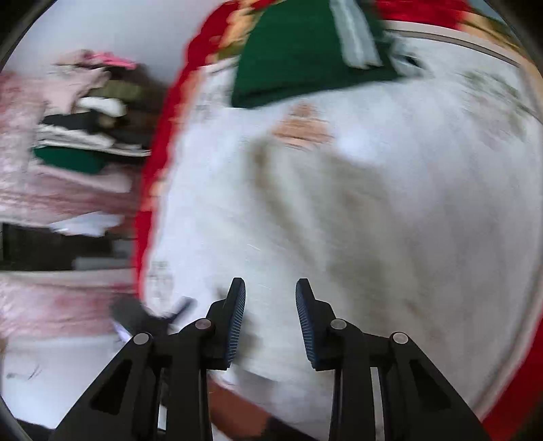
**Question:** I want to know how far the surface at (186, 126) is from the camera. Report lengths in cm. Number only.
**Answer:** 63.3

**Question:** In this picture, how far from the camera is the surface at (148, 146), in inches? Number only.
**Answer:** 56.0

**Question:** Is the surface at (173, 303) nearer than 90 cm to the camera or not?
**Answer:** Yes

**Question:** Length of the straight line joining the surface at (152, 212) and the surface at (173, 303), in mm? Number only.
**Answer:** 382

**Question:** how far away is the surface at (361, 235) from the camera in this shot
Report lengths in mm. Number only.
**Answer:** 247

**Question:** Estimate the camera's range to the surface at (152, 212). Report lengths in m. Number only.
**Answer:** 0.730

